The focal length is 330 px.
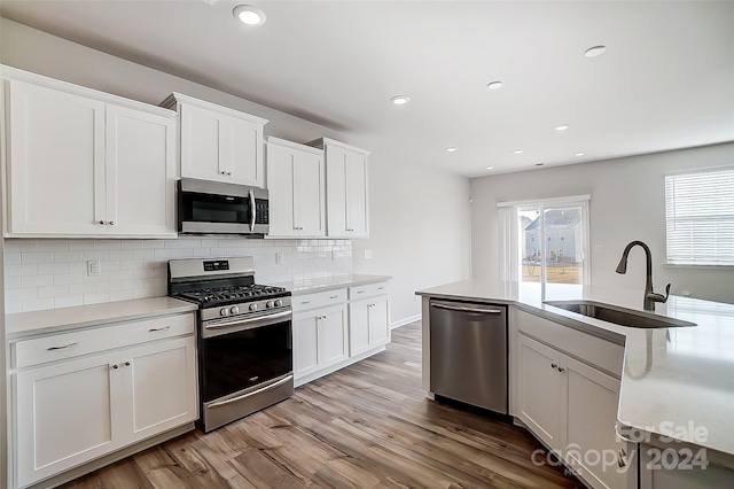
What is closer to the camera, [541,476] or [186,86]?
[541,476]

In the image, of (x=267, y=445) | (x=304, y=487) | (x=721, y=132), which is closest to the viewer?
(x=304, y=487)

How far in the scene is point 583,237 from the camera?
19.7 ft

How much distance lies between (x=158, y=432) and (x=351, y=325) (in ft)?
6.11

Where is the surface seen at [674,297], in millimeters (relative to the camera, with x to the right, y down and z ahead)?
(2114, 366, 2287)

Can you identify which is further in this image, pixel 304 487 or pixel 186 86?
pixel 186 86

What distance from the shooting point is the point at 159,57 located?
250 cm

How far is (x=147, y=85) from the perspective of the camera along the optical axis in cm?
262

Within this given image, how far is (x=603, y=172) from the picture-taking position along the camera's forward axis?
18.8 ft

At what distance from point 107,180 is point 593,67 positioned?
3.64 meters

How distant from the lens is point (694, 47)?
239 centimetres

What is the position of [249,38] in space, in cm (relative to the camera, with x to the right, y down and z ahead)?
(-79, -139, 225)

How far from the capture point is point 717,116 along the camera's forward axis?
3725mm

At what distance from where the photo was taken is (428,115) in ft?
11.9

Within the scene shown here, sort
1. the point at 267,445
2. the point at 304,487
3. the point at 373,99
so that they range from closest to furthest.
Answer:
the point at 304,487 < the point at 267,445 < the point at 373,99

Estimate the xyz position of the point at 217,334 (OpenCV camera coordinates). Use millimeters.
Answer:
(-1069, 643, 2379)

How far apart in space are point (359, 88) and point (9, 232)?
2595 mm

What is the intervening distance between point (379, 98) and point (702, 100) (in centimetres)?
321

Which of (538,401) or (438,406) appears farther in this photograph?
(438,406)

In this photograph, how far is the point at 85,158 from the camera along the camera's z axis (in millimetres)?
2096

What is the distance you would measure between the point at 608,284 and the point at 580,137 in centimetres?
272

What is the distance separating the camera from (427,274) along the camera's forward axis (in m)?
5.97

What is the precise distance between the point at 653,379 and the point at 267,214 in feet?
9.12
